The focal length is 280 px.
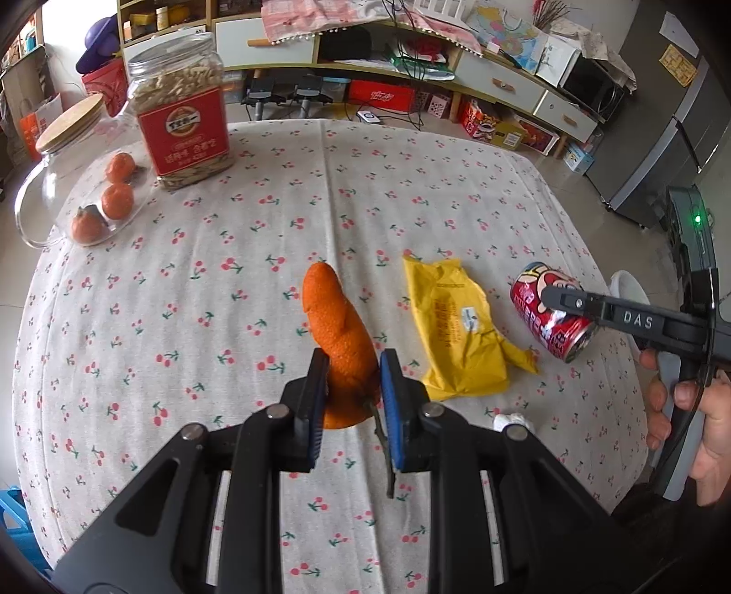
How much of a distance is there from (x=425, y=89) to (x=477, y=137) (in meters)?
0.316

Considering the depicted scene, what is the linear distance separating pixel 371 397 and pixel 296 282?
12.6 centimetres

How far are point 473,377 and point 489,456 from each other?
136mm

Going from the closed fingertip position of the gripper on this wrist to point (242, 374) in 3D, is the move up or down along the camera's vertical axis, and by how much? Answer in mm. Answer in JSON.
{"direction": "down", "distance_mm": 24}

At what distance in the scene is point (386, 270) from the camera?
0.236m

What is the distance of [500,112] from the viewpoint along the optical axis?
1.109 meters

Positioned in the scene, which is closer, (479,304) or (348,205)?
(479,304)

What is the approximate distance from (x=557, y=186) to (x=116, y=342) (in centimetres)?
157.3

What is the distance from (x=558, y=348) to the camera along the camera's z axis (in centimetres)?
17.6

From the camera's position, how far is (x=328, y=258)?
225 millimetres

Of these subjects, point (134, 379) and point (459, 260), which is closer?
point (134, 379)

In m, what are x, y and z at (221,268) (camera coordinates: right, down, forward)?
(-0.105, -0.015, 0.207)

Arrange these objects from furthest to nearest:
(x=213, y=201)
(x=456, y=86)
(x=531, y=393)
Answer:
1. (x=456, y=86)
2. (x=213, y=201)
3. (x=531, y=393)

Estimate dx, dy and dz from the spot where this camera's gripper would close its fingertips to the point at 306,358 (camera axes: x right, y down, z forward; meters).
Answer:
(-0.032, 0.013, 0.056)

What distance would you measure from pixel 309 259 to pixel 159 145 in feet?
0.604

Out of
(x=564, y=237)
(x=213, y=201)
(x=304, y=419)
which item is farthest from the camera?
(x=564, y=237)

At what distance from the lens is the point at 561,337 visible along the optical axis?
0.172 meters

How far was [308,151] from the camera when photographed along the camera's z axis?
0.290 metres

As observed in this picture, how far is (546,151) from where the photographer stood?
1.183 metres

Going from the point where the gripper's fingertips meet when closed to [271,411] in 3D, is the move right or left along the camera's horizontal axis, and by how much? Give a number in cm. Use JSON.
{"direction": "left", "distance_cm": 2.4}

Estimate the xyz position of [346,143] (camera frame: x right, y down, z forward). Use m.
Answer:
(-0.008, -0.177, 0.312)

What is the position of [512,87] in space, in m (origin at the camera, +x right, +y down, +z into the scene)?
(0.696, -0.878, 0.854)

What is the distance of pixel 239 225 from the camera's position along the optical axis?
229 mm

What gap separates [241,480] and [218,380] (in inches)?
5.48

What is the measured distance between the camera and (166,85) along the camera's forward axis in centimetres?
15.1

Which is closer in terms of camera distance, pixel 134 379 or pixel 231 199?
pixel 134 379

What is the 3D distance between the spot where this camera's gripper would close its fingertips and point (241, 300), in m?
0.110
